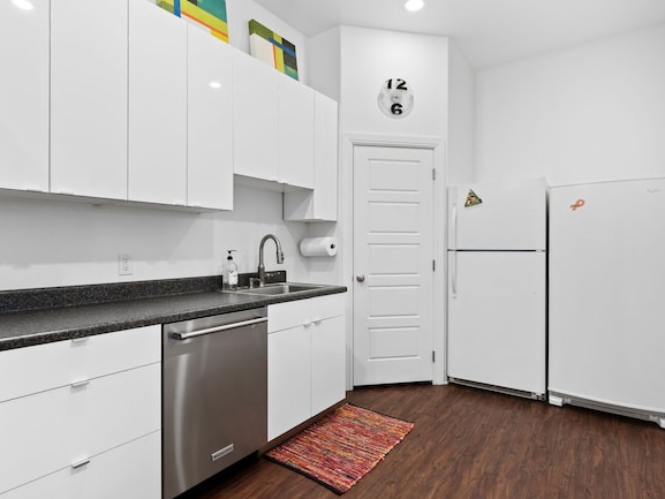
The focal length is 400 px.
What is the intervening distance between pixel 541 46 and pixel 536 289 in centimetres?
235

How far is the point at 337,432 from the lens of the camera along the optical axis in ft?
8.45

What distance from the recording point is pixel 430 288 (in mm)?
3478

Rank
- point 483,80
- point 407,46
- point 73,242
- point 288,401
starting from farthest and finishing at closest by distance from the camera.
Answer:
point 483,80 > point 407,46 > point 288,401 > point 73,242

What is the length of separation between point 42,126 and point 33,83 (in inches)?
6.3

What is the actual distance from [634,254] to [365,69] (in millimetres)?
2475

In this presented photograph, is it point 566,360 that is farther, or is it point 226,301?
point 566,360

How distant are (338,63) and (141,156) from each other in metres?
2.03

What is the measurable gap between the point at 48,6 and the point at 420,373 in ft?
11.0

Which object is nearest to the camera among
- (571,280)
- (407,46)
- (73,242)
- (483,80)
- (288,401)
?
(73,242)

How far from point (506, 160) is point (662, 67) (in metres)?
1.40

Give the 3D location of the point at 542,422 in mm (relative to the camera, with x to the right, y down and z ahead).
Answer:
(1443, 1188, 2710)

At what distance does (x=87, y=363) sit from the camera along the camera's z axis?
4.88 ft

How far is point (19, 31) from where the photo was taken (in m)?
1.56

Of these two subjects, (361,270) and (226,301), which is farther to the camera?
(361,270)

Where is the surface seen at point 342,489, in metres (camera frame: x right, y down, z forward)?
(0.05, 1.18, 1.97)

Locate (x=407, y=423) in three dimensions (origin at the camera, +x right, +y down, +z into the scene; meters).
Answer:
(0.51, 1.18, 2.71)

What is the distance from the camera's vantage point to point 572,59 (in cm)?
369

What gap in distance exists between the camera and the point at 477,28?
3426 mm

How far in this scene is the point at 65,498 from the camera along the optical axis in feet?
4.69

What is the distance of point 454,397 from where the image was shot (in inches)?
126

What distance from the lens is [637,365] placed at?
8.76ft

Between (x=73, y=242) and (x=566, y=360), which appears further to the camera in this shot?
(x=566, y=360)
